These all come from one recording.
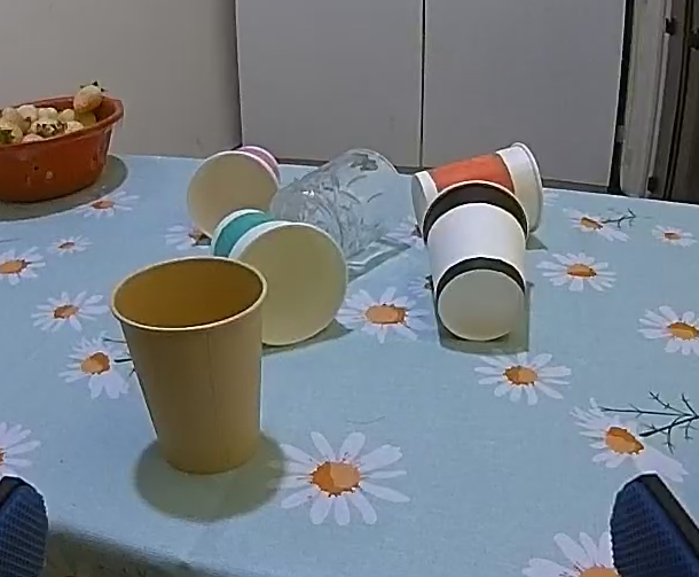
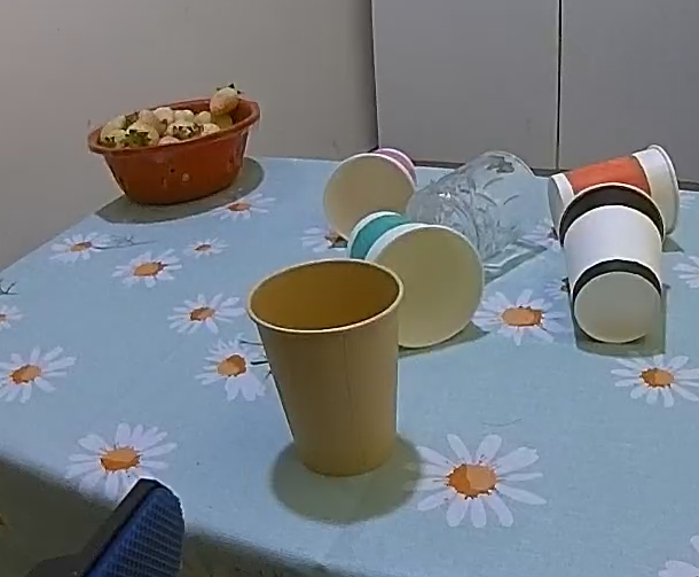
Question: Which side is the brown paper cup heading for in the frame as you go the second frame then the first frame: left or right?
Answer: Left.

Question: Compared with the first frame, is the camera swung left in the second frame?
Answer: Yes.

